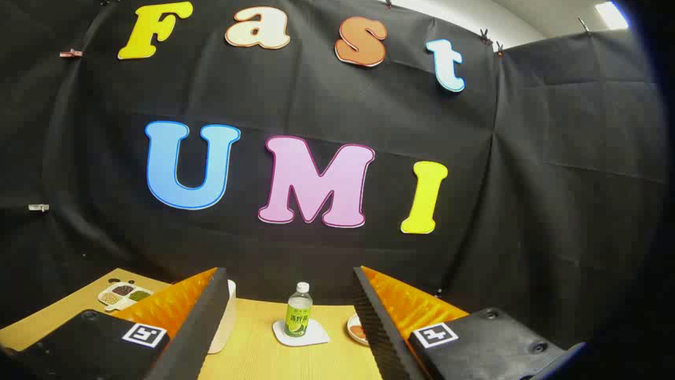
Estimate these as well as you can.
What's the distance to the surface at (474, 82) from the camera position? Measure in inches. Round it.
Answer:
Around 37in.
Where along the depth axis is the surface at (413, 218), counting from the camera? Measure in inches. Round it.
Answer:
37in from the camera.
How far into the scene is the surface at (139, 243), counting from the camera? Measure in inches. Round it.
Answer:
29in from the camera.
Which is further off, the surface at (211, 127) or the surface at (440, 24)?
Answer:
The surface at (440, 24) is the more distant one.
